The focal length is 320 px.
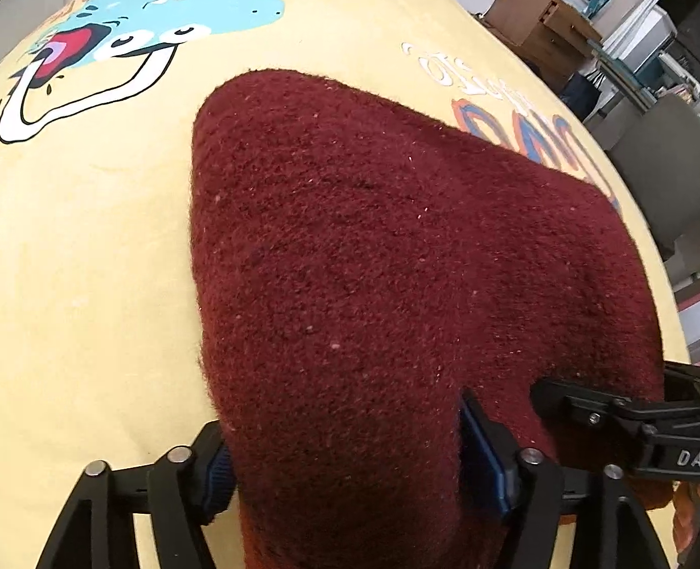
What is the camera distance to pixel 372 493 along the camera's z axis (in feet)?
0.22

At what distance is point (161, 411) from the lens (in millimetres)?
120

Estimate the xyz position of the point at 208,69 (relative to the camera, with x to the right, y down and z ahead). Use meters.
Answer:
(-0.130, -0.202, 0.219)

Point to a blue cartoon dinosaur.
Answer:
[156, 30]

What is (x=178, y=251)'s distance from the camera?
6.00 inches

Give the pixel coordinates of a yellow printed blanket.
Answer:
(69, 269)

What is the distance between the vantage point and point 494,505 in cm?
5.9

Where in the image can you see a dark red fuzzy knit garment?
[376,269]

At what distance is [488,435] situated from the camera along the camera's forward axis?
0.08m

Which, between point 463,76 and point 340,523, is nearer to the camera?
point 340,523

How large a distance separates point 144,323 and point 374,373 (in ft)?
0.41

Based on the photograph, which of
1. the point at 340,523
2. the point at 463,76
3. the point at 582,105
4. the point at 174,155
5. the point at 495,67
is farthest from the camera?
the point at 582,105

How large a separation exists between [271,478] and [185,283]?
11.4cm

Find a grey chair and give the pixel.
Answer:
(667, 167)

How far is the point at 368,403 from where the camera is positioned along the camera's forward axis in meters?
0.07

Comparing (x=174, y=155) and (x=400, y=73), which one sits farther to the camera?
(x=400, y=73)

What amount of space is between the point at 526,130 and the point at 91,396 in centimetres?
48.9

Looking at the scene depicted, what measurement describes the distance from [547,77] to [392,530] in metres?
2.04

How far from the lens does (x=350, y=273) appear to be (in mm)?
83

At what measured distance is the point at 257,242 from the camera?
0.278 ft

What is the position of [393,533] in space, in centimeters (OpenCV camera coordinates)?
(1.2, 6.7, 6.4)
